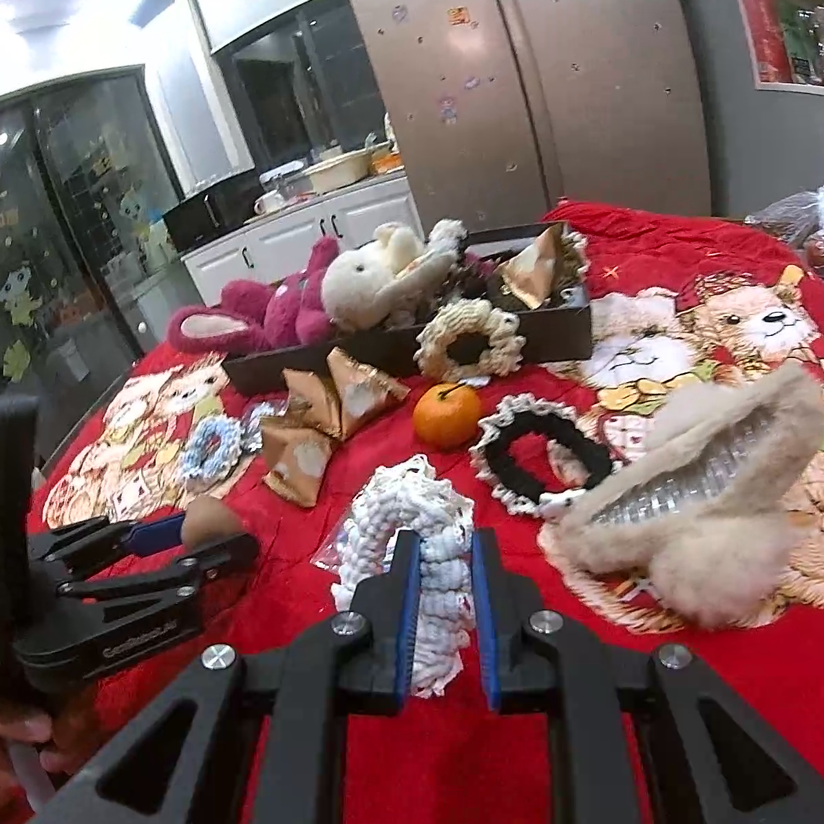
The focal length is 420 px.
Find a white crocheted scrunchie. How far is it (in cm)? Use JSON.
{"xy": [466, 317], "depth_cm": 25.6}
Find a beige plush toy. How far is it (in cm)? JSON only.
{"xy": [386, 276], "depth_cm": 28.2}
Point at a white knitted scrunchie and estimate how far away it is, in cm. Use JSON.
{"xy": [401, 497], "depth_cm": 12.9}
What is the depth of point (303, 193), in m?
1.69
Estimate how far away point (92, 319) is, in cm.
137.1
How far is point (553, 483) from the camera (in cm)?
20.4
